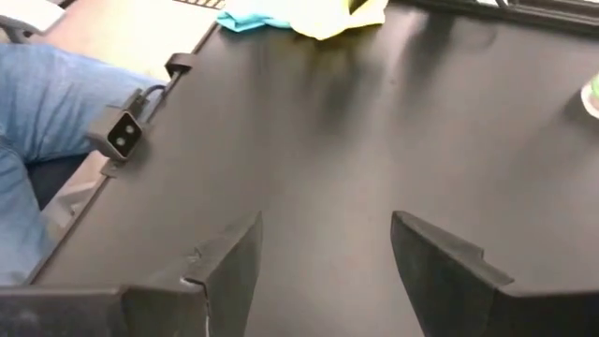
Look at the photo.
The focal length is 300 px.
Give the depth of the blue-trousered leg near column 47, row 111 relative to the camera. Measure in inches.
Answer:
About 26.2 in.
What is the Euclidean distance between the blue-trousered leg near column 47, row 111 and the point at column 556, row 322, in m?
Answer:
About 0.878 m.
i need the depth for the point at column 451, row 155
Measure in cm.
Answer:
About 37.0 cm.
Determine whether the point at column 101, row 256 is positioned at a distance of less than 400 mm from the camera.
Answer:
Yes.
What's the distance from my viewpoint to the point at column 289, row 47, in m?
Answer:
About 0.461 m.
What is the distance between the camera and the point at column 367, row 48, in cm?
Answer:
About 46.6 cm.
